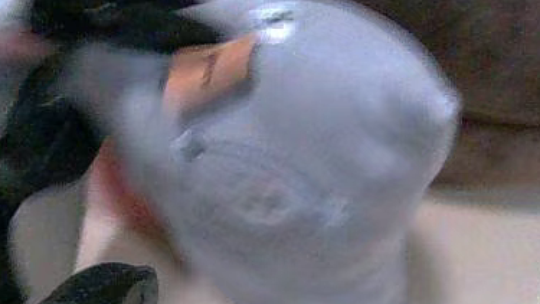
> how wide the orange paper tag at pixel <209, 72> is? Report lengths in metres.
Around 0.027 m
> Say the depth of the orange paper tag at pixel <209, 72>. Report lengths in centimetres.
Around 31.1 cm
